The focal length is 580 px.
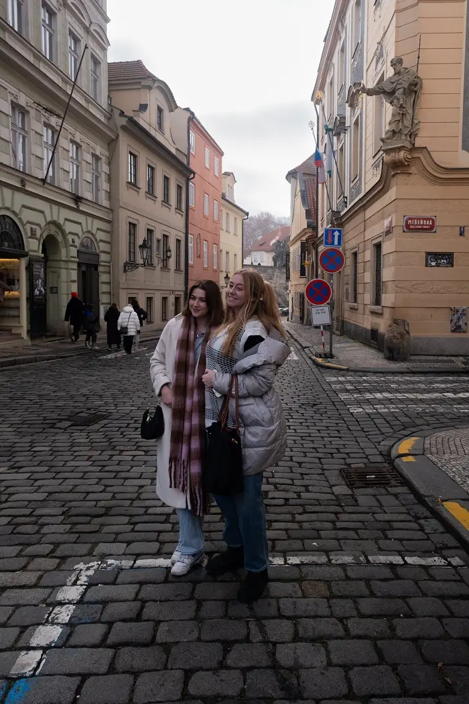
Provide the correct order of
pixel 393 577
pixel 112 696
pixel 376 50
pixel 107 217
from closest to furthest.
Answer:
pixel 112 696
pixel 393 577
pixel 376 50
pixel 107 217

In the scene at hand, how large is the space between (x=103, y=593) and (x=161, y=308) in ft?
95.1

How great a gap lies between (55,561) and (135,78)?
28630 millimetres

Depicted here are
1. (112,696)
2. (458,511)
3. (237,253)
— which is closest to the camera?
(112,696)

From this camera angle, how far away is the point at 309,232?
3562cm

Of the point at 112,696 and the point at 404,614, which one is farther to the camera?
the point at 404,614

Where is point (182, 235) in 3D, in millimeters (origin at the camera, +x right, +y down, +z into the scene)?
(-3151, -7096, 35438)

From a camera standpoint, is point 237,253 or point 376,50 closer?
point 376,50

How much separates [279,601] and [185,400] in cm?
117

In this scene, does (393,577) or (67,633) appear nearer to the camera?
(67,633)

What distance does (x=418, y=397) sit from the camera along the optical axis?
9242mm

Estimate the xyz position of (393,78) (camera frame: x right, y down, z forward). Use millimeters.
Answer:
(3696, -6357, 13562)

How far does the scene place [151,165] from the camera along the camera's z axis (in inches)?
1156

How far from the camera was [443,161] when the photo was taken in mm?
13805

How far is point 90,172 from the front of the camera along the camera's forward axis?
22906 millimetres

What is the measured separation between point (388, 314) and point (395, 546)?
38.0ft

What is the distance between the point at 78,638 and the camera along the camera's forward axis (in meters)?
2.71

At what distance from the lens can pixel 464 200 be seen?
13.8 meters

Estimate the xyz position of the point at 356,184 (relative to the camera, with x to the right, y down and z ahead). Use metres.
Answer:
(4.30, -5.90, 20.62)

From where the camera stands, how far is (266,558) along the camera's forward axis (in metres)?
3.16

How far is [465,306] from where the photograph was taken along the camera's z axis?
13977mm

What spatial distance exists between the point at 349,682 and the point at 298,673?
212 mm

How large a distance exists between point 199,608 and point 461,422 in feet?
17.9
